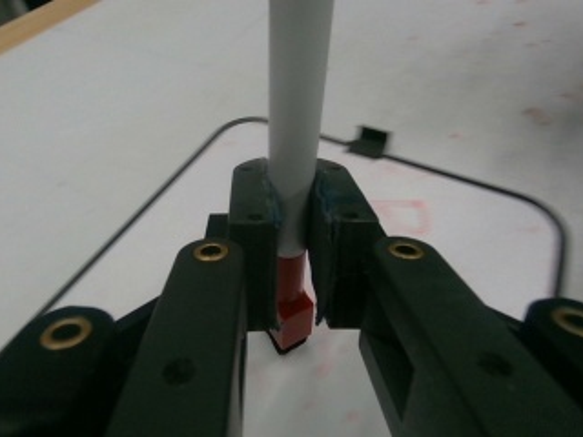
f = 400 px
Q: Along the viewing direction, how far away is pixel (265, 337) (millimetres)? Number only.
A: 133
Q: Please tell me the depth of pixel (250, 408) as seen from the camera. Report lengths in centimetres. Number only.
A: 12.0
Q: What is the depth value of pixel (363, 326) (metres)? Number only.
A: 0.087
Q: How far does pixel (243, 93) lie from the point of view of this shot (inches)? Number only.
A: 9.2
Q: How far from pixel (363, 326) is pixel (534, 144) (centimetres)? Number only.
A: 16.2
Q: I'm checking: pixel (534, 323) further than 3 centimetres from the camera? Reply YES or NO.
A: YES
